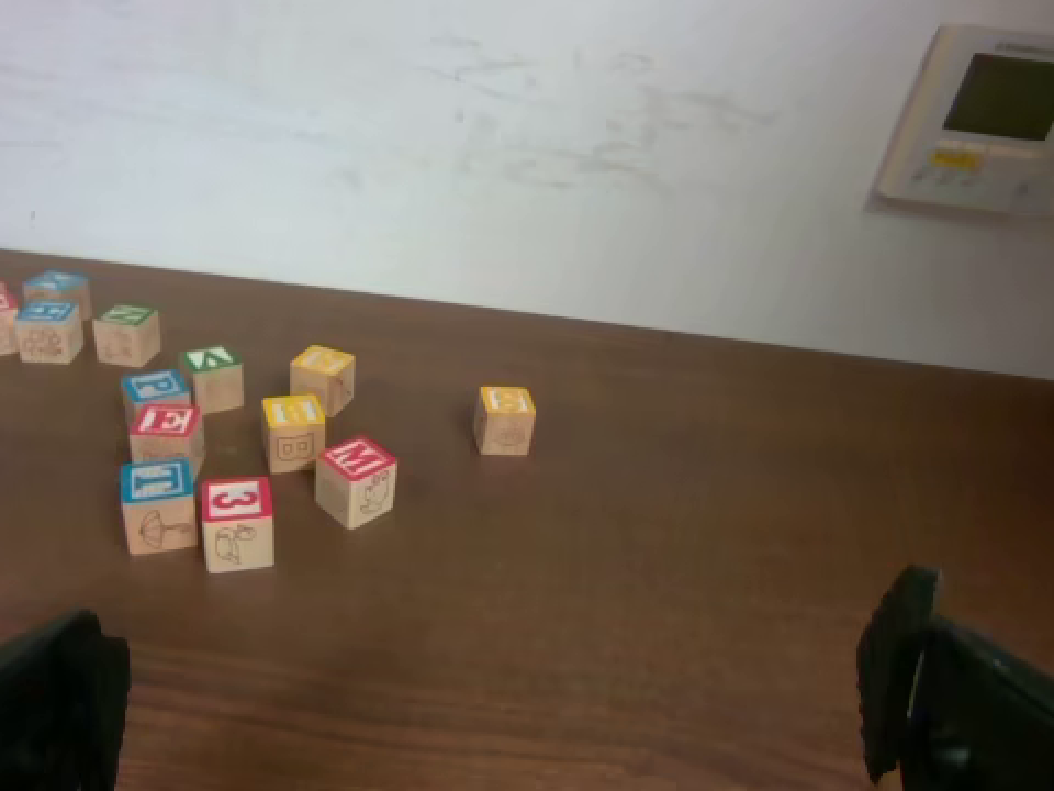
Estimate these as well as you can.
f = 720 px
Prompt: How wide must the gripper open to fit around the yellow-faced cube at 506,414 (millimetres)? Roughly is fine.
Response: about 35 mm

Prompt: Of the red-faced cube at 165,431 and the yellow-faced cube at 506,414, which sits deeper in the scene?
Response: the yellow-faced cube

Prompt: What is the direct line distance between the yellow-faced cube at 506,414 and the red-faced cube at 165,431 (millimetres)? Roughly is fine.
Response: about 186 mm

